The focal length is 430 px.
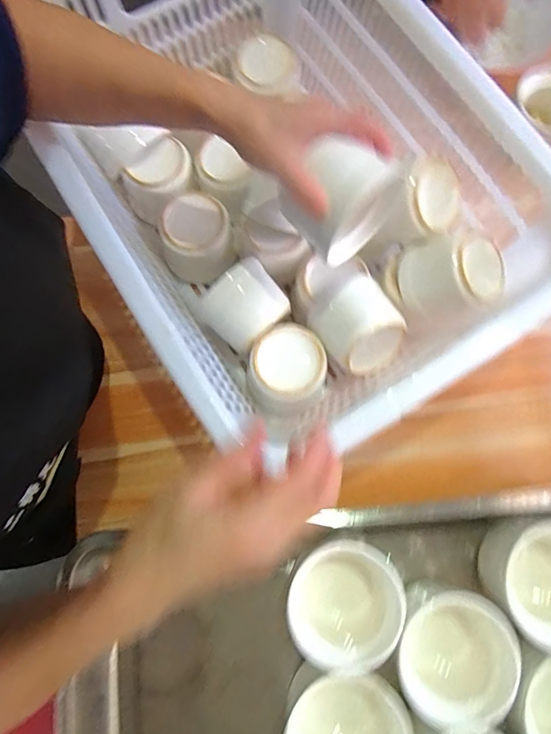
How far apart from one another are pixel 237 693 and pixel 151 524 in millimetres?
285

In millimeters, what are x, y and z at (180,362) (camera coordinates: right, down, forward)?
(-78, -4, 355)

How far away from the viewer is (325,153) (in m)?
0.35

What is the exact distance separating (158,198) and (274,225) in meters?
0.15

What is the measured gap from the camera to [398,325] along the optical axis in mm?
467

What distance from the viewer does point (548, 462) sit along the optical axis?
509 millimetres

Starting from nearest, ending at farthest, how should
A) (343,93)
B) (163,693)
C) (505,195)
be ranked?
(163,693), (505,195), (343,93)

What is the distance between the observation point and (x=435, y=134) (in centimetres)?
48.2

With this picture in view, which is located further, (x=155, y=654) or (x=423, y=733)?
(x=155, y=654)

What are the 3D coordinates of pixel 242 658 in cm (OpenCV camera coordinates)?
(-3.2, 28.2, 41.7)

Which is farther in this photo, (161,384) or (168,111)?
(161,384)

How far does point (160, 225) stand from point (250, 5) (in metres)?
0.33

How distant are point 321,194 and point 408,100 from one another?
238 mm

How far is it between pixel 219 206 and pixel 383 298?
0.22 m

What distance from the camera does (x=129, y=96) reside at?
13.68 inches

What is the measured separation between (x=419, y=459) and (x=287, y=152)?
378 millimetres

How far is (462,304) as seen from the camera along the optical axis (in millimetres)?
459

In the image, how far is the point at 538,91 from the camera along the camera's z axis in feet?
1.94

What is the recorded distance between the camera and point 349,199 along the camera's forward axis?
35.8cm

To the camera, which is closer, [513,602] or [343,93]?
[513,602]

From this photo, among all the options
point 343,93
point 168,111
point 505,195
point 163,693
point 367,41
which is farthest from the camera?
point 343,93

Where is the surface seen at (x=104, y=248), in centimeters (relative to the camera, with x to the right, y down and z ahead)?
(-15.0, -10.4, 37.9)

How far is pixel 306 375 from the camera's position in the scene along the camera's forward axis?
485 mm
